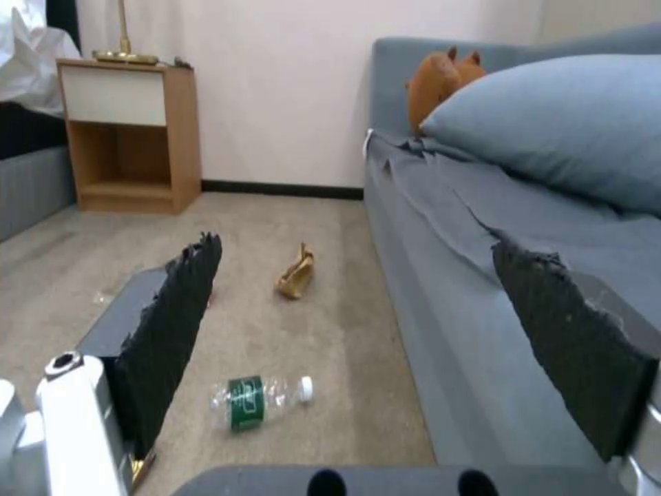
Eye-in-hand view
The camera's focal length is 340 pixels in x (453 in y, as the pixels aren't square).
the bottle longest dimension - 18.9 cm
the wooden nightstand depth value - 128.5 cm
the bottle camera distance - 57.0 cm
